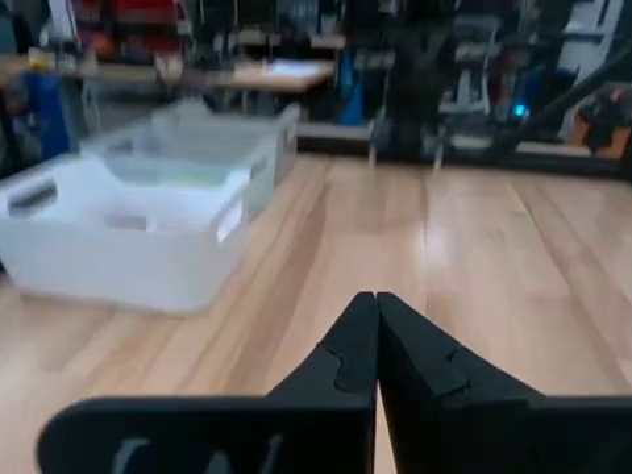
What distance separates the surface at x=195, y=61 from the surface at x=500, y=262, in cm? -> approximately 198.0 cm
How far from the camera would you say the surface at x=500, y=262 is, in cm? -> approximately 44.2 cm
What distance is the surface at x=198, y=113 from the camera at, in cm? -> approximately 71.7 cm
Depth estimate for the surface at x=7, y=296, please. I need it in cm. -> approximately 37.9 cm
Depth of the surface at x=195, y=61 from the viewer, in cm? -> approximately 205.2 cm
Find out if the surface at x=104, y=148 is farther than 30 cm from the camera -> yes
